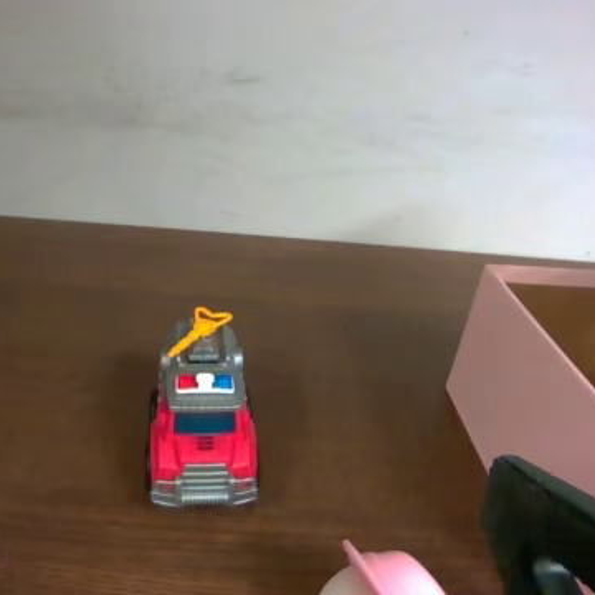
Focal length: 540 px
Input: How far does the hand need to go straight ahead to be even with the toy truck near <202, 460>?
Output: About 142 millimetres
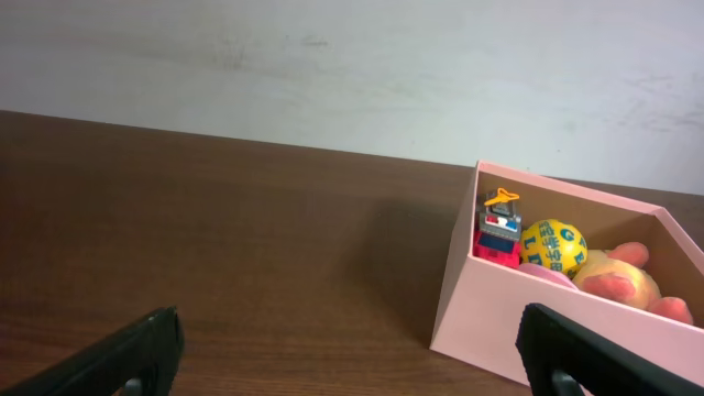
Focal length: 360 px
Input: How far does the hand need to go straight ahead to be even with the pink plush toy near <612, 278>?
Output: About 169 millimetres
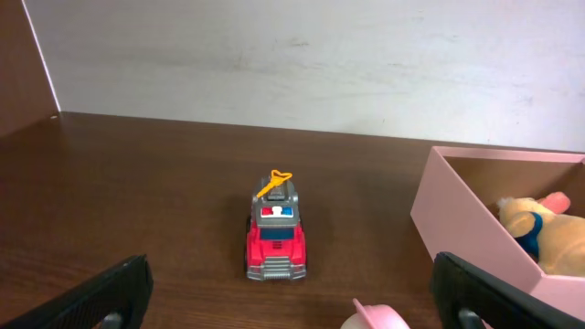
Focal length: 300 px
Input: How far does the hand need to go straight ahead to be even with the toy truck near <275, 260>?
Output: About 139 millimetres
